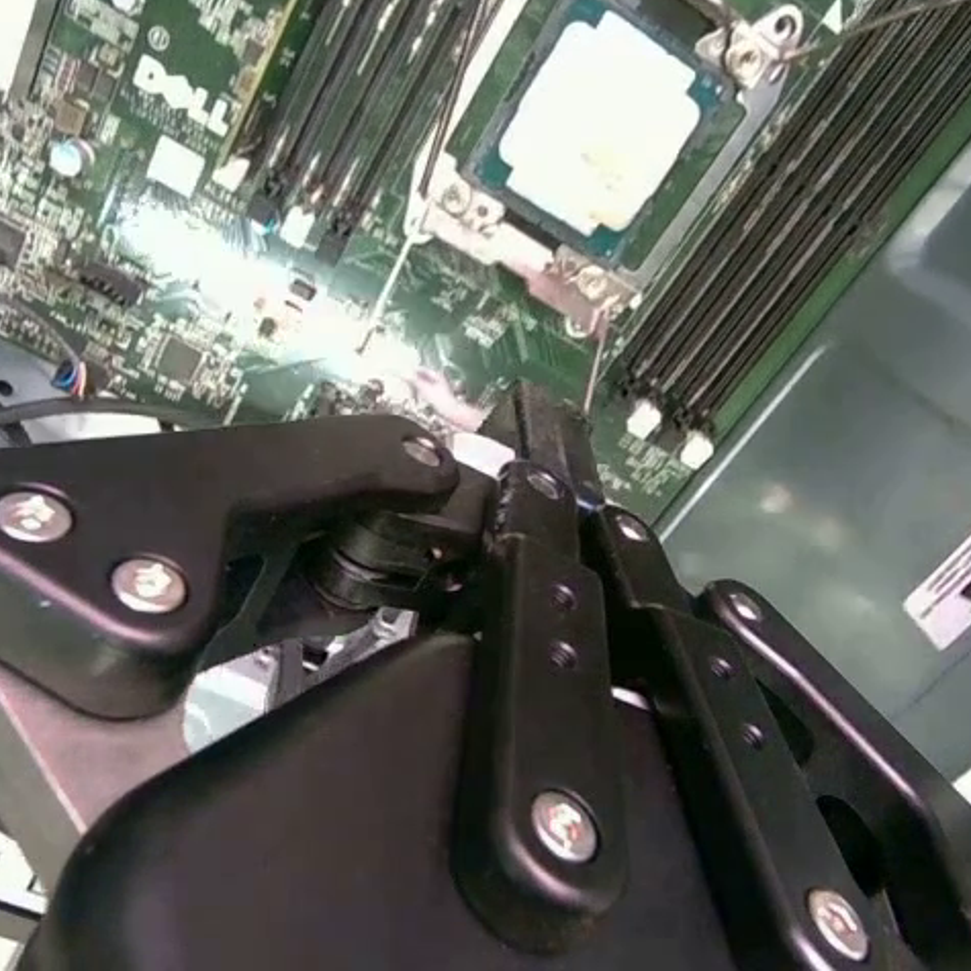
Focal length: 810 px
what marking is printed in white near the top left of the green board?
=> it has the word dell printed on it in white capital letters.
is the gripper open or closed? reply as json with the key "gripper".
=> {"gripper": "closed"}
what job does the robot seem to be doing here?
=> working on a computer motherboard
the cpu @ (618,123), width
Give it in cm. Round it.
=> 4
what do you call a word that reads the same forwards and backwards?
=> a palindrome
